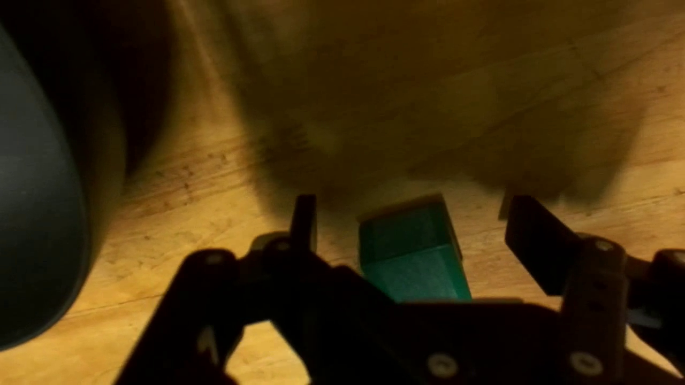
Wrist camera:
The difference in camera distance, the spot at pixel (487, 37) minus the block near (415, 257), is -21 millimetres.
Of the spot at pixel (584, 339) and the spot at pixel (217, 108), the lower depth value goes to the spot at pixel (584, 339).
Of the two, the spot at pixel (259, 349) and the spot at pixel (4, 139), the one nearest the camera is the spot at pixel (4, 139).
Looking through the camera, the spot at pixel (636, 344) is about 210 millimetres away.
